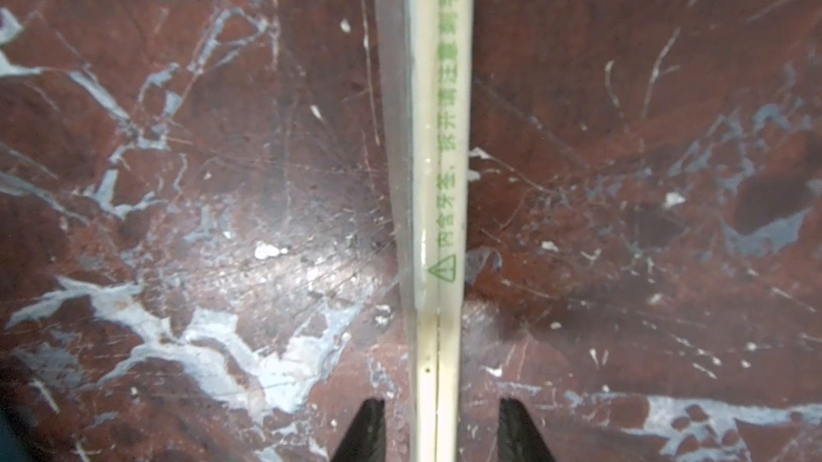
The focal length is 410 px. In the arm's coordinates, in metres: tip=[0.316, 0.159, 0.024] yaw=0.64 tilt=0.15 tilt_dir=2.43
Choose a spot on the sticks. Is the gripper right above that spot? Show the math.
Sticks: pixel (441, 166)
Where the gripper would land: (443, 373)
Error right in the image ~ -0.001 m
Error up in the image ~ 0.052 m
Image right, in the arm's axes = (cos(yaw), sin(yaw)) = (cos(0.64), sin(0.64)) = (0.802, 0.597)
Image up, in the arm's axes = (-sin(yaw), cos(yaw)) = (-0.597, 0.802)
Move = error right * image right + error up * image up = -0.001 * (0.802, 0.597) + 0.052 * (-0.597, 0.802) = (-0.032, 0.041) m
Target = tip + move = (0.316, 0.159) + (-0.032, 0.041) = (0.284, 0.200) m
Distance to move = sqrt((-0.032)**2 + 0.041**2) = 0.052 m
Lined up (within 0.02 m)? 0.052 >= 0.02, so no
